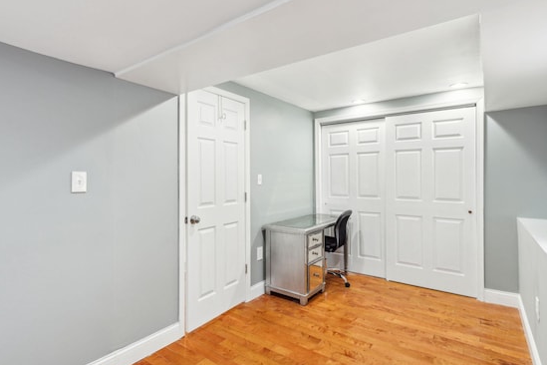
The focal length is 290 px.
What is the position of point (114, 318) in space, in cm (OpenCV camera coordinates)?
(-108, 92, 189)

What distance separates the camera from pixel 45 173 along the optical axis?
1.58 meters

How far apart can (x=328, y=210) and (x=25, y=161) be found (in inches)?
135

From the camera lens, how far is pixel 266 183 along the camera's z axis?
3349 millimetres

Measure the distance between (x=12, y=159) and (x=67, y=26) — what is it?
0.74 m

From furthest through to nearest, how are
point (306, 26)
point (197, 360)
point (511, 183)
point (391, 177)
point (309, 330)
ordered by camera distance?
point (391, 177), point (511, 183), point (309, 330), point (197, 360), point (306, 26)

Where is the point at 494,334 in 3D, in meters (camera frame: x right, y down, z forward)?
(1.81, 1.25, 2.43)

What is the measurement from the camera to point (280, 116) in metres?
3.58

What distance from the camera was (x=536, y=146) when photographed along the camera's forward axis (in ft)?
9.44

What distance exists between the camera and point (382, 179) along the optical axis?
3.74 metres

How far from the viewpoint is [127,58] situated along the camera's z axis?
165 cm

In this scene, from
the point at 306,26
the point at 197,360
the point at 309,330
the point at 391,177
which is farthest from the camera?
the point at 391,177

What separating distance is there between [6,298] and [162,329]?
3.53 ft

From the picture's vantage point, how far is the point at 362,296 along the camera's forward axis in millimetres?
3182

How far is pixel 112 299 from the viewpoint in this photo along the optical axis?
1.88 m

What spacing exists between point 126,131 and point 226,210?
1204 mm

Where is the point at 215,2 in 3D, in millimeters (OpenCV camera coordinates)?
(-230, -706, 1144)

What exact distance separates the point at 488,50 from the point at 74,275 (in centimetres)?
264

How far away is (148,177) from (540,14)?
227 cm

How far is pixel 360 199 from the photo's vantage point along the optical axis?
390cm

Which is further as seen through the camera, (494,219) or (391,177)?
(391,177)

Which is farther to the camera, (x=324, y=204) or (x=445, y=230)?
(x=324, y=204)

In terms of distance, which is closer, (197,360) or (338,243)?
(197,360)
